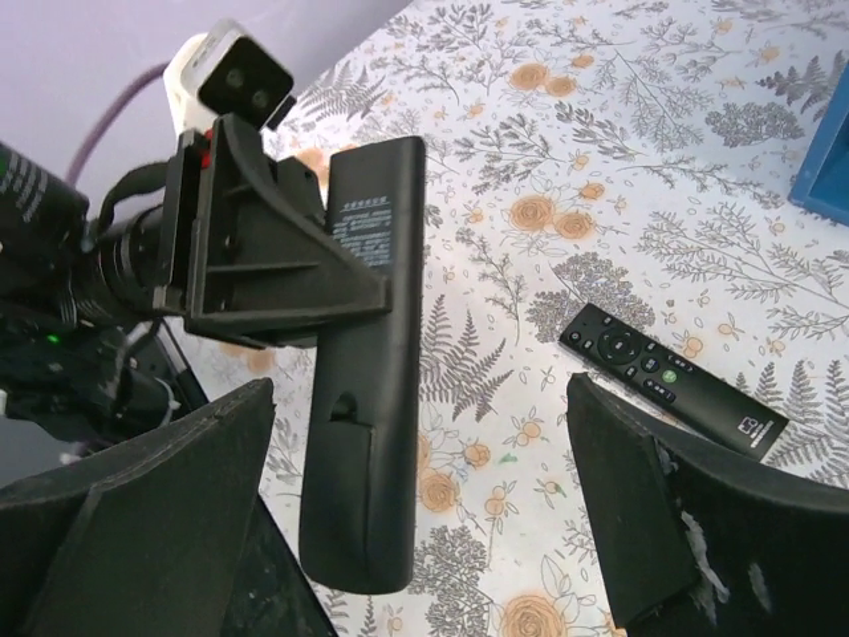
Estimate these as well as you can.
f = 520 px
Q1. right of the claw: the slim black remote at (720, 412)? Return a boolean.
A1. true

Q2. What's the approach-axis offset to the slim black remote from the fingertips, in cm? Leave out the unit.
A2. 9.1

